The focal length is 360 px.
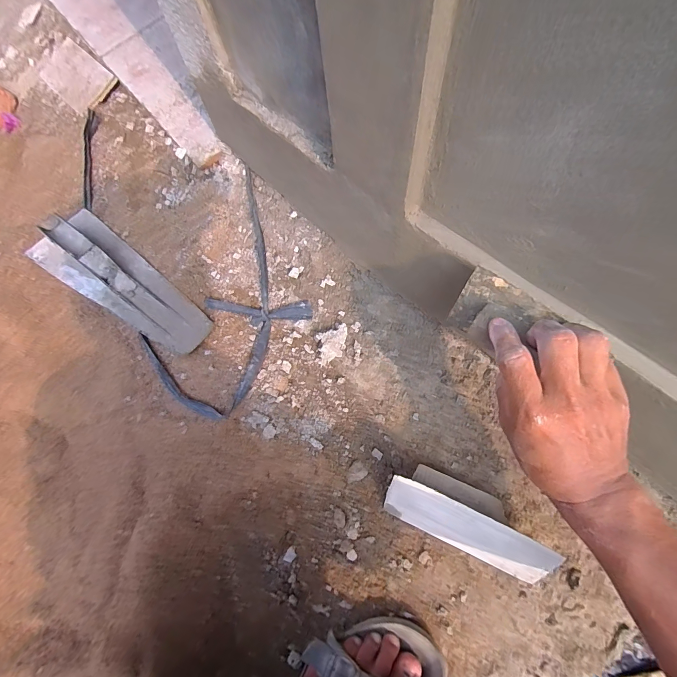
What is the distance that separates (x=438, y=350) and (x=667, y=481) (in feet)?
0.810

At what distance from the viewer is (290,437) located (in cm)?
44.7

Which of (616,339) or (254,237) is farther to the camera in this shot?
(254,237)

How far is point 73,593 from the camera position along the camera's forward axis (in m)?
0.426

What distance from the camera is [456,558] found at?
39.7 centimetres

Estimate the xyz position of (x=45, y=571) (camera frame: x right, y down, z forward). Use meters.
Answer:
(-0.355, 0.282, 0.431)

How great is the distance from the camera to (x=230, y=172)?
1.766 feet

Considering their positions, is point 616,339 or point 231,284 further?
point 231,284

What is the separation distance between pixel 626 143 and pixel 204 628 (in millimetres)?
572

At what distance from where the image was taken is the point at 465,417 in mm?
425

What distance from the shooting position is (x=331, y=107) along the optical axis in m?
0.295

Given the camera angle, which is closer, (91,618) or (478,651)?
(478,651)

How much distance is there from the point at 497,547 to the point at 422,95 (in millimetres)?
397

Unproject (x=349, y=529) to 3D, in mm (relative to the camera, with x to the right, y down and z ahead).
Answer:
(12, 224, 416)

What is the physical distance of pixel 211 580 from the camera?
0.419 m

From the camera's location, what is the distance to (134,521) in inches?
16.72

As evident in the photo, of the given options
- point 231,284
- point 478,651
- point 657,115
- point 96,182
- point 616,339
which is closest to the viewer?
point 657,115

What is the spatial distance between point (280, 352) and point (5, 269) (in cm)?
39.8

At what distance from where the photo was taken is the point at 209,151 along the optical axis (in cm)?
54.2

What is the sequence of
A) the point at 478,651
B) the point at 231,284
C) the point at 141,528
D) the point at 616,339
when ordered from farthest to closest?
the point at 231,284 → the point at 141,528 → the point at 478,651 → the point at 616,339

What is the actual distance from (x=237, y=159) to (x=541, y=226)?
44.7 centimetres

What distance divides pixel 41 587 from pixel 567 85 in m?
0.685

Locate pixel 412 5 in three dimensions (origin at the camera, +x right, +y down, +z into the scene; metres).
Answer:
(0.039, -0.178, 0.190)
